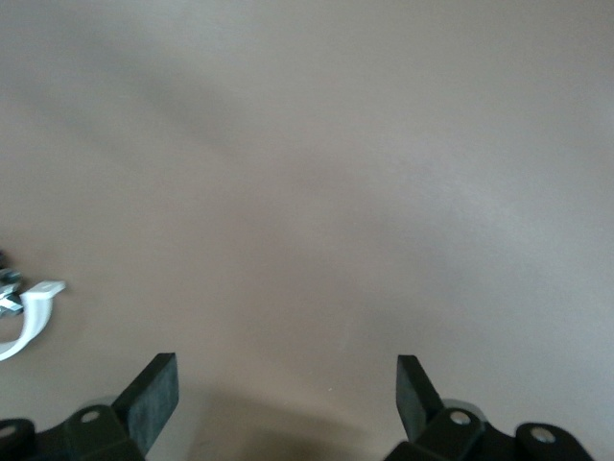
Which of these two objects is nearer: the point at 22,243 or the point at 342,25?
the point at 342,25

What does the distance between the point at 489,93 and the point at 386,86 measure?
0.096 metres

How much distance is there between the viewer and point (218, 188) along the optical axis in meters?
0.360

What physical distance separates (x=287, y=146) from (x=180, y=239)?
14.4 centimetres

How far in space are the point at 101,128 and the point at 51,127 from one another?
4.5 centimetres

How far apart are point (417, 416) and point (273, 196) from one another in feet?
0.893

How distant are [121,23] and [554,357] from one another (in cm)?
58.1

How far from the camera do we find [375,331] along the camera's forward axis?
16.86 inches

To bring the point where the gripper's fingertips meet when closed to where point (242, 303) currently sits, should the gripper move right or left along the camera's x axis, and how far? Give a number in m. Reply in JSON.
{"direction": "left", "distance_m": 0.064}

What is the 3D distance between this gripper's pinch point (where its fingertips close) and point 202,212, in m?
0.241

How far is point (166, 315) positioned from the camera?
1.346 feet

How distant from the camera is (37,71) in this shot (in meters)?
0.318

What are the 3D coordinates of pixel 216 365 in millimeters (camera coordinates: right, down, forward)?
(-111, 154, 438)

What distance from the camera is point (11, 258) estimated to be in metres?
0.380

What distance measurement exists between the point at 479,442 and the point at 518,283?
367 millimetres

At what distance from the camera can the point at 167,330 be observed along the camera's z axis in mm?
418

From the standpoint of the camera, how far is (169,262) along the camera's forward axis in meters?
0.387

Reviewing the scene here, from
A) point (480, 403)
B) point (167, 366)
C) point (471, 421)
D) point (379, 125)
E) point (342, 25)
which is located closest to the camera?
point (471, 421)

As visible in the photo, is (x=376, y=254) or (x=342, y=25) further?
(x=376, y=254)

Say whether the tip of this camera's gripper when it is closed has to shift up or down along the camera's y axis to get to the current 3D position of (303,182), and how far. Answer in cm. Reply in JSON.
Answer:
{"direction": "up", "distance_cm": 11.2}

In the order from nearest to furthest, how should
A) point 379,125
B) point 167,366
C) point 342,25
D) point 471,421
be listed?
point 471,421, point 167,366, point 342,25, point 379,125

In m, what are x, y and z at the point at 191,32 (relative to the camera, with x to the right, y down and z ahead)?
(-0.100, -0.170, 0.311)

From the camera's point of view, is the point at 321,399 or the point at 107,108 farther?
the point at 321,399

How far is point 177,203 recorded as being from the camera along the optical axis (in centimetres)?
36.4

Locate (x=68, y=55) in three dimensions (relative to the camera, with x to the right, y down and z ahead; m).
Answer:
(-0.206, -0.153, 0.314)

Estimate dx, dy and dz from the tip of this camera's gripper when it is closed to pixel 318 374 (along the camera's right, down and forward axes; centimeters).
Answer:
(2.0, 10.6, 28.4)

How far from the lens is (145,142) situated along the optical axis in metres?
0.342
